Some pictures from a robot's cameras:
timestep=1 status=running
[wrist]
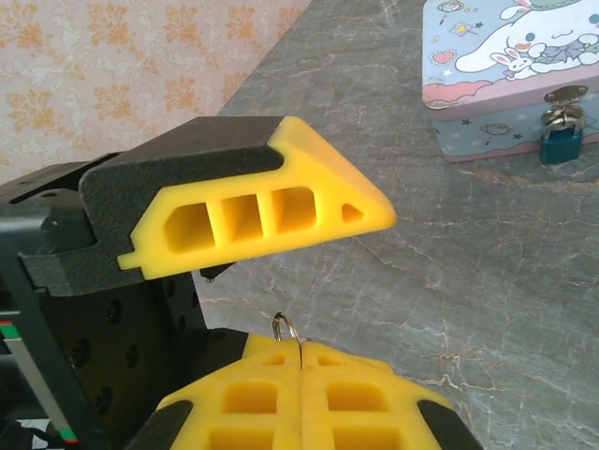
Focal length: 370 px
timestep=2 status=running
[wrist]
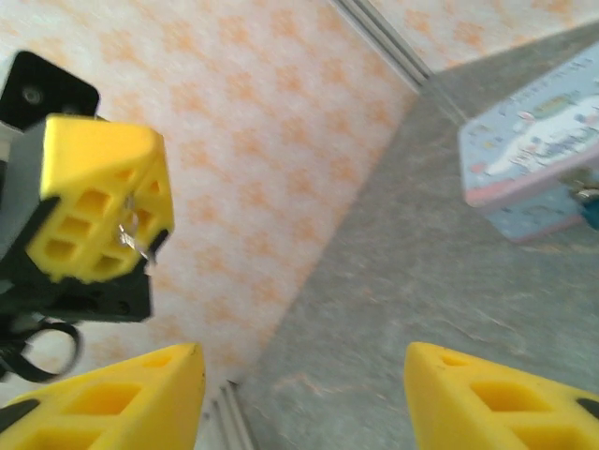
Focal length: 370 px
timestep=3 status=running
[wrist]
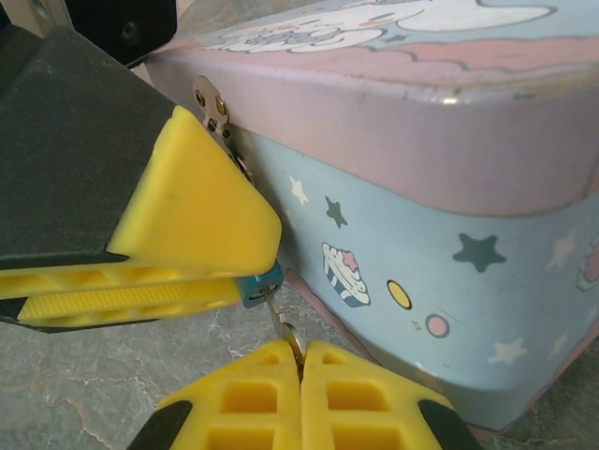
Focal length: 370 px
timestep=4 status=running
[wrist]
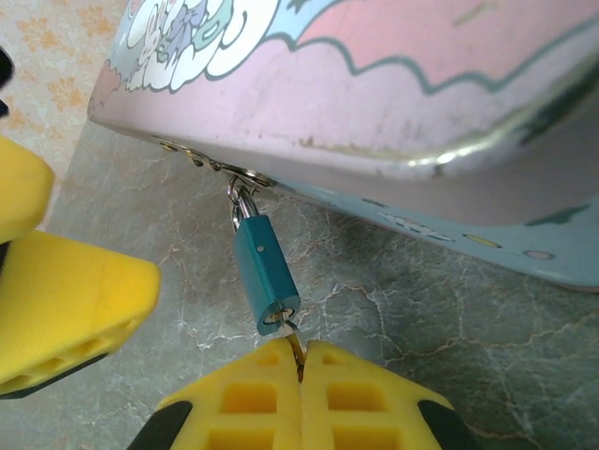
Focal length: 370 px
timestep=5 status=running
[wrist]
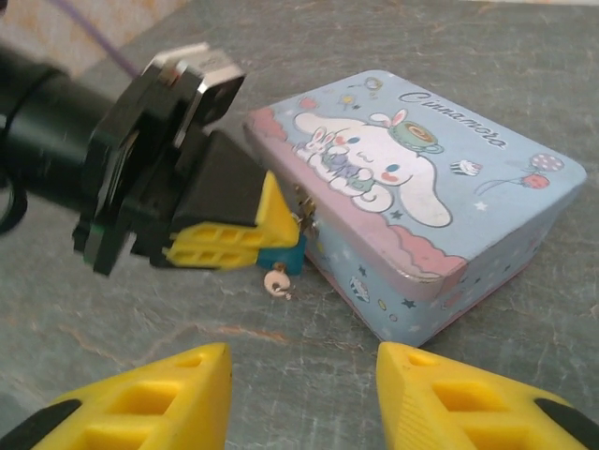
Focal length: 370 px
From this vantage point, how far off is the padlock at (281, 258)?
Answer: 194 millimeters.
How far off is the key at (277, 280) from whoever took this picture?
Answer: 194 millimeters.
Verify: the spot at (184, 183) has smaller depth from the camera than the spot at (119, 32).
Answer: Yes.
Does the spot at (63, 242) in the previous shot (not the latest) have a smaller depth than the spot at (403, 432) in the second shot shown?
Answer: Yes.
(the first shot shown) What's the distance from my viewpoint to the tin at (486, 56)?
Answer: 259 millimeters.
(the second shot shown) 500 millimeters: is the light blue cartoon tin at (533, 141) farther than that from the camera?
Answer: No.
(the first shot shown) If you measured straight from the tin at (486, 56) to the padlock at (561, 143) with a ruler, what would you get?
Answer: 82 millimeters.
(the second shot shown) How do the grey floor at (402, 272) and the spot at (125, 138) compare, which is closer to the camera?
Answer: The spot at (125, 138).
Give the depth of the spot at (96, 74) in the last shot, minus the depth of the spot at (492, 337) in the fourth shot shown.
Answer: 498 millimeters.
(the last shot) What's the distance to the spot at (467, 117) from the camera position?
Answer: 233 millimeters.
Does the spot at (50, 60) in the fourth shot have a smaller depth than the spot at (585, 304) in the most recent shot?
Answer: No.
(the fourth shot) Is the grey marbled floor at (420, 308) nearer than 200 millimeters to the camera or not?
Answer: Yes.
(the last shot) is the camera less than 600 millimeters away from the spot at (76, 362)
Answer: Yes.
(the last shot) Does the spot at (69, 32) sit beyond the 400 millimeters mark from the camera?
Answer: Yes.
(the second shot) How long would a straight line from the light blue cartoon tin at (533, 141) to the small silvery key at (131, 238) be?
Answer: 341 millimeters.
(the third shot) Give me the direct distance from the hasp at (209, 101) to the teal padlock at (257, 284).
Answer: 49 millimeters.
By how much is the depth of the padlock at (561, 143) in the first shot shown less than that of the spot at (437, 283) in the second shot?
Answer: 166 millimeters.
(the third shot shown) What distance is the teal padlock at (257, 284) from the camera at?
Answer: 95 millimeters.
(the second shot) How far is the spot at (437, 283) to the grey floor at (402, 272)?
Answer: 63 millimeters.
